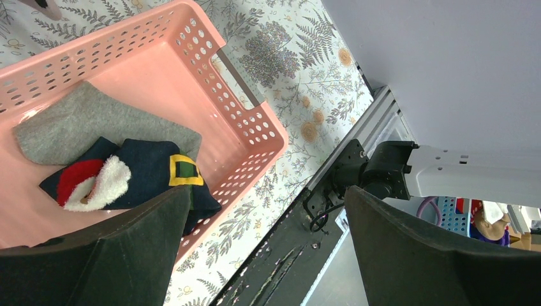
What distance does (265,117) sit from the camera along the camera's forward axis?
0.35m

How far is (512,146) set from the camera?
604mm

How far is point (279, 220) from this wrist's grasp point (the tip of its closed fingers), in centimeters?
30.0

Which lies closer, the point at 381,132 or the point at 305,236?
the point at 305,236

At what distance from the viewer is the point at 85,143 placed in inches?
11.04

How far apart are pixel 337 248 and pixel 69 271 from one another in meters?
0.49

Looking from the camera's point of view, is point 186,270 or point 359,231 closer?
point 359,231

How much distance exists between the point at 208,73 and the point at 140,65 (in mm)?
82

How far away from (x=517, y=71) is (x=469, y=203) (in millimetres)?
322

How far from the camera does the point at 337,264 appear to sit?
491mm

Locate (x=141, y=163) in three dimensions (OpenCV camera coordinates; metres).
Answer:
(-0.134, 0.008, 0.282)

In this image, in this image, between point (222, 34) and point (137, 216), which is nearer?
point (137, 216)

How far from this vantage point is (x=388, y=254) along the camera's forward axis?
95mm

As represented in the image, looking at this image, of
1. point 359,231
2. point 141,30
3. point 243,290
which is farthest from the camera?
point 243,290

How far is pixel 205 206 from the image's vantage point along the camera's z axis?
290 millimetres

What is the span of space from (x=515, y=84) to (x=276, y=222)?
538mm

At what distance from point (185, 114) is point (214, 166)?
3.14 inches

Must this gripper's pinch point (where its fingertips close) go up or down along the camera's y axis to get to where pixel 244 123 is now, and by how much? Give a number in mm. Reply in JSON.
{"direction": "up", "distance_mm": 63}

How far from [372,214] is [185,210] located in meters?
0.09

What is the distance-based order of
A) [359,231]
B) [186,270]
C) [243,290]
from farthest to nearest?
[243,290], [186,270], [359,231]

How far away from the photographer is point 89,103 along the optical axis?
282 mm

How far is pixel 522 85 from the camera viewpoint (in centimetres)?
52.3

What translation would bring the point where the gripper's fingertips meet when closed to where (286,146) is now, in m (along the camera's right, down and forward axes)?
(0.020, -0.031, 0.202)

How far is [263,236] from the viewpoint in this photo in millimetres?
411

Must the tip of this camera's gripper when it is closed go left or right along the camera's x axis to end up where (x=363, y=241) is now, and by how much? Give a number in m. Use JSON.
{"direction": "right", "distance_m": 0.042}

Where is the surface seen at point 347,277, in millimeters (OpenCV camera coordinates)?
(139, 225, 504)

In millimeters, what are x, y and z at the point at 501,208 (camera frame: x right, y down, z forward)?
(590, 134, 697)
